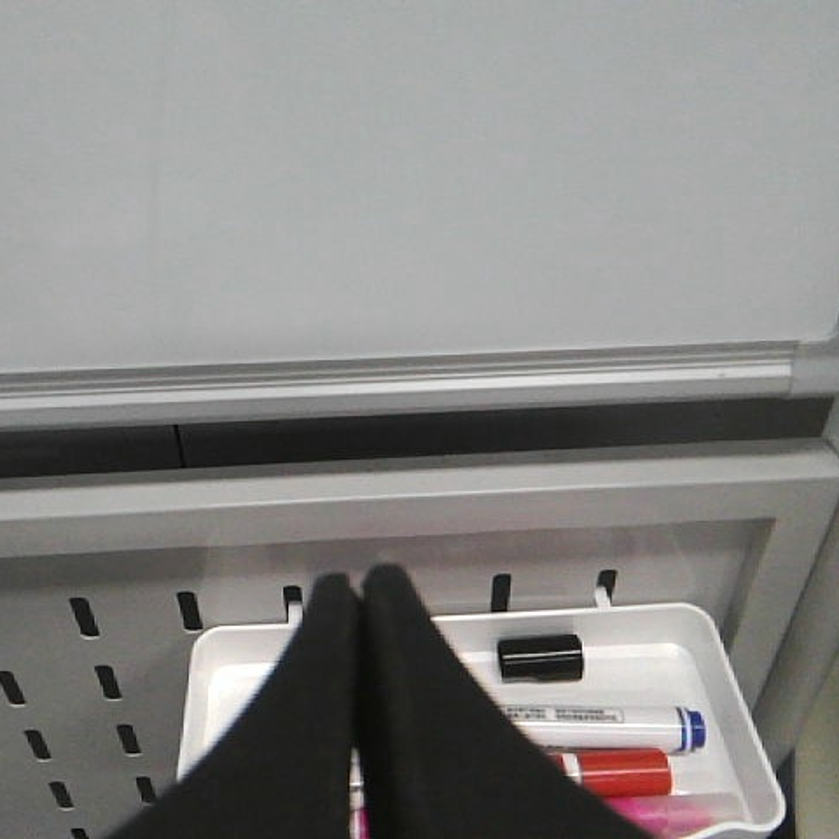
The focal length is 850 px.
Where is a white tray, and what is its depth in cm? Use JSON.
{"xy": [675, 628], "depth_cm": 33.4}
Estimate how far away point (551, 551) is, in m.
0.322
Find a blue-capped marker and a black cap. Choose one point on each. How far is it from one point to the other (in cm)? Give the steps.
Blue-capped marker: pixel (605, 719), depth ≈ 31.0 cm
Black cap: pixel (539, 658), depth ≈ 32.8 cm
Offset in the image plane ≈ 2.6 cm
Depth offset = 32.8 − 31.0 = 1.8 cm
Total distance = √(offset in the image plane² + depth offset²) = √(2.6² + 1.8²) = 3.2 cm
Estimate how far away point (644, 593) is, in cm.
34.3
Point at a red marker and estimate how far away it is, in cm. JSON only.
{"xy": [609, 771], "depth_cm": 29.4}
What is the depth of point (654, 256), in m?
0.244
